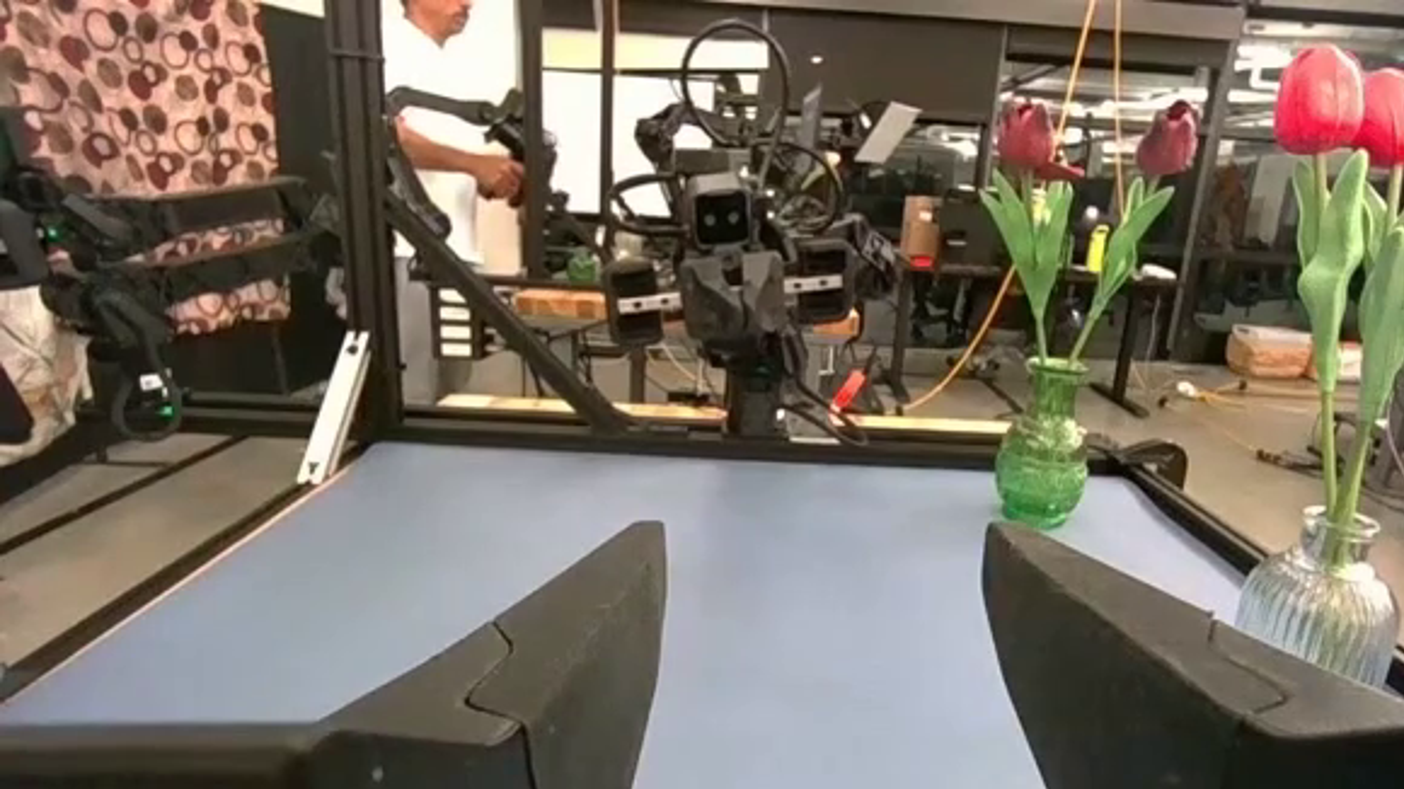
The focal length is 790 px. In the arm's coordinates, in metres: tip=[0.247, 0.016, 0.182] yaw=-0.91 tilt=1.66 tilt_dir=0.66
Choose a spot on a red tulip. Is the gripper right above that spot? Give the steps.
Red tulip: pixel (1320, 81)
Spot straight below the gripper: below the picture
Gap right in the picture ≈ 0.228 m
Gap up in the picture ≈ 0.275 m
Picture right, in the arm's axes = (cos(yaw), sin(yaw)) = (cos(-0.91), sin(-0.91)) = (0.614, -0.790)
Picture up, in the arm's axes = (-sin(yaw), cos(yaw)) = (0.790, 0.614)
Move = gap right × picture right + gap up × picture up = 0.228 × (0.614, -0.790) + 0.275 × (0.790, 0.614) = (0.357, -0.011) m
New position = tip + move = (0.247, 0.016) + (0.357, -0.011) = (0.604, 0.005) m
Length of the move = √(0.357² + (-0.011)²) = 0.357 m
Lined up (within 0.02 m)? 0.357 ≥ 0.02, so no
